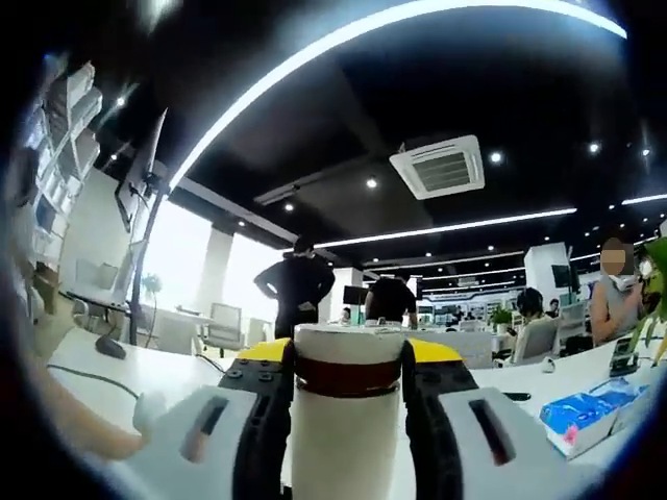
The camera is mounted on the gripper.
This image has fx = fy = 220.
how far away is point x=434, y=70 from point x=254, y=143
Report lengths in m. 2.28m
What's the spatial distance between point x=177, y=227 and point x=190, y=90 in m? 2.85m
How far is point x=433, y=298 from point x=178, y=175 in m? 6.73m
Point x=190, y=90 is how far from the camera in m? 1.52m
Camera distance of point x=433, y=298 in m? 6.04m
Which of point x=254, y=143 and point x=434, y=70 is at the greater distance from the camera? point x=254, y=143
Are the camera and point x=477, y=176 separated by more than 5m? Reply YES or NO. NO
